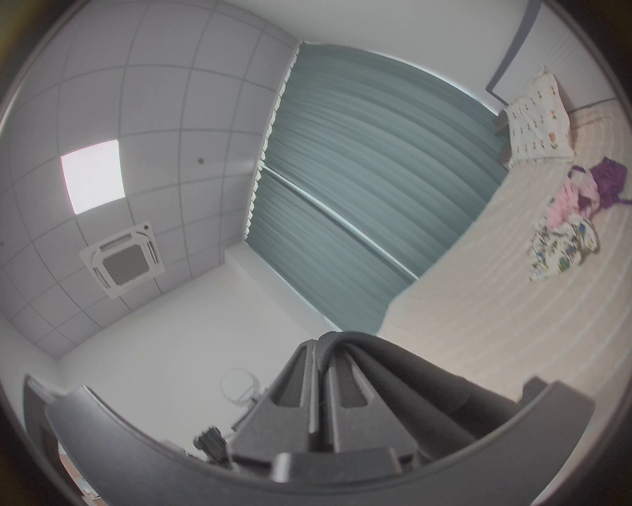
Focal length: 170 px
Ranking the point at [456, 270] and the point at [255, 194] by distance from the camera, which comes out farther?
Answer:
Of the point at [456, 270] and the point at [255, 194], the more remote from the camera is the point at [255, 194].
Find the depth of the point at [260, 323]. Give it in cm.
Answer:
The depth of the point at [260, 323] is 258 centimetres.
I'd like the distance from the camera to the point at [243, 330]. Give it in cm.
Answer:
The distance from the camera to the point at [243, 330] is 240 centimetres.
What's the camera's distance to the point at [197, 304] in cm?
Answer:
The photo places the point at [197, 304] at a depth of 239 centimetres.
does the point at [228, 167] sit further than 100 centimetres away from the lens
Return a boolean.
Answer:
true
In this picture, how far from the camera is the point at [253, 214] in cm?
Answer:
Measured from the camera, the point at [253, 214] is 286 centimetres away.
